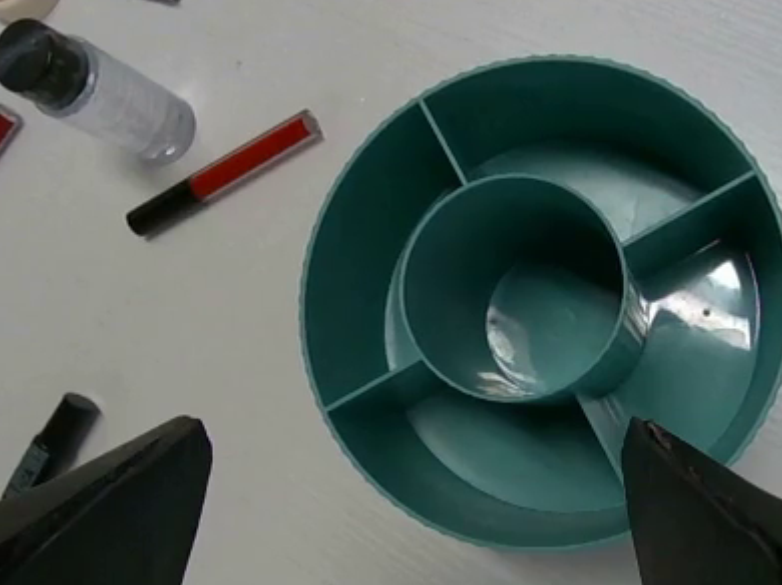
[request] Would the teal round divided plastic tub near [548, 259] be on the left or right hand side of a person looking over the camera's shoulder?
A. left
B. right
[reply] B
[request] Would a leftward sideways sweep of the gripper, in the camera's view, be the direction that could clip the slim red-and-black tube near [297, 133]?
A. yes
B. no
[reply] A
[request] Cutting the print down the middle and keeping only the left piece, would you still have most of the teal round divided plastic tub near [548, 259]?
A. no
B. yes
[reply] A
